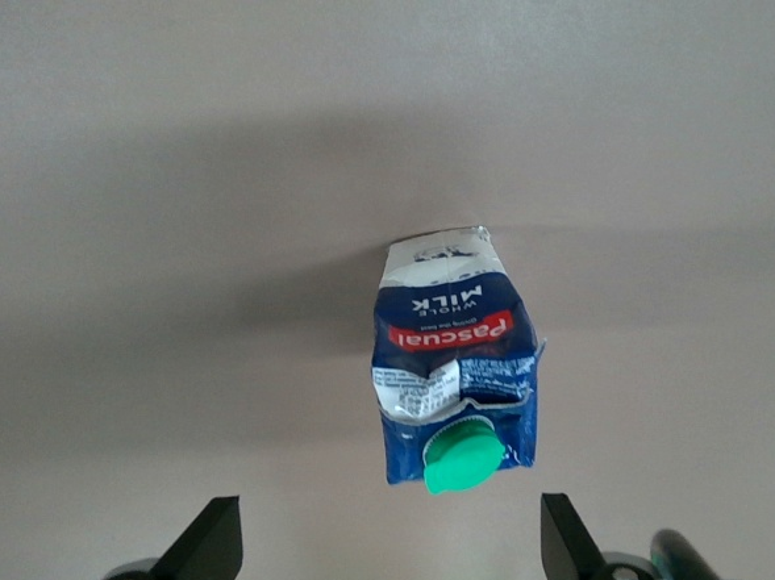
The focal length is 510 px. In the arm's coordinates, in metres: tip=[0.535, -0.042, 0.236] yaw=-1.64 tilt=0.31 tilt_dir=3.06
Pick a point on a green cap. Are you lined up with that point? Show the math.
Green cap: at (463, 454)
Going straight down, the gripper lands at: (395, 434)
Error right in the picture ≈ 0.026 m
Error up in the picture ≈ -0.009 m
Picture right, in the arm's axes = (cos(yaw), sin(yaw)) = (cos(-1.64), sin(-1.64)) = (-0.069, -0.998)
Picture up, in the arm's axes = (-sin(yaw), cos(yaw)) = (0.998, -0.069)
Move = error right × picture right + error up × picture up = 0.026 × (-0.069, -0.998) + (-0.009) × (0.998, -0.069) = (-0.011, -0.025) m
New position = tip + move = (0.535, -0.042) + (-0.011, -0.025) = (0.524, -0.067) m
Distance to move = √((-0.011)² + (-0.025)²) = 0.027 m
Lined up (within 0.02 m)? 0.027 ≥ 0.02, so no
